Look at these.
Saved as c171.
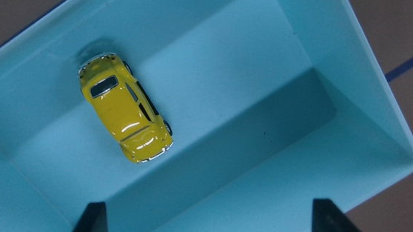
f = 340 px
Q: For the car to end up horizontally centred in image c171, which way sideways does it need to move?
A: Right
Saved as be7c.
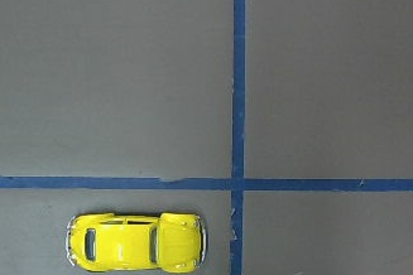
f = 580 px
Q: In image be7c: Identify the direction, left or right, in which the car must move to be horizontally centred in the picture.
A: Right
